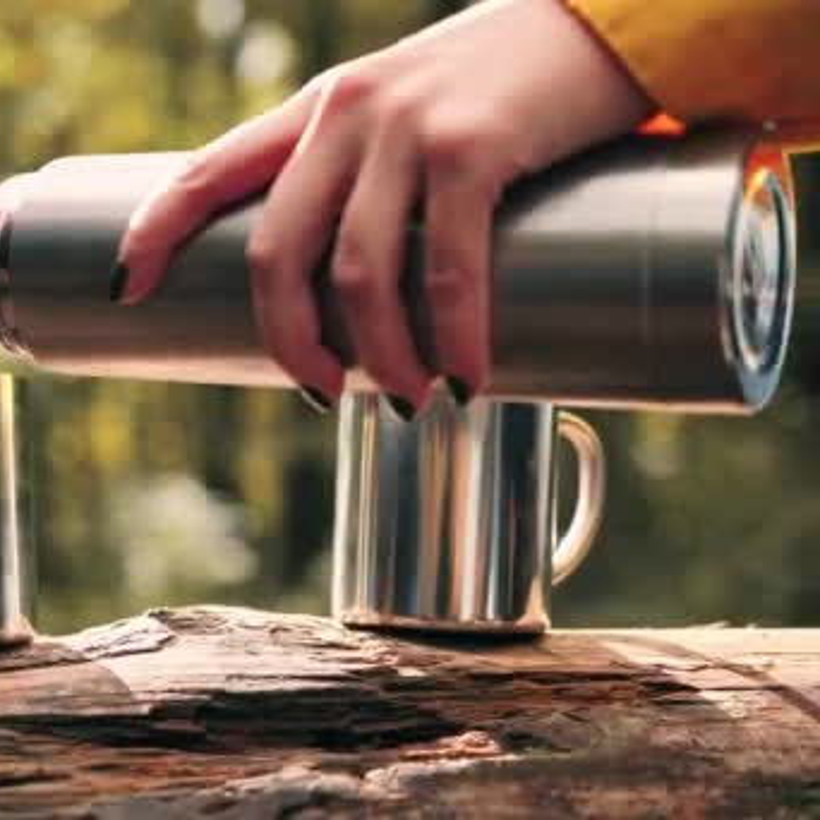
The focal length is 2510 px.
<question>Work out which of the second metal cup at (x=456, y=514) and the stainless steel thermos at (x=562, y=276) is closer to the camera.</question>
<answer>The stainless steel thermos is nearer the lens.</answer>
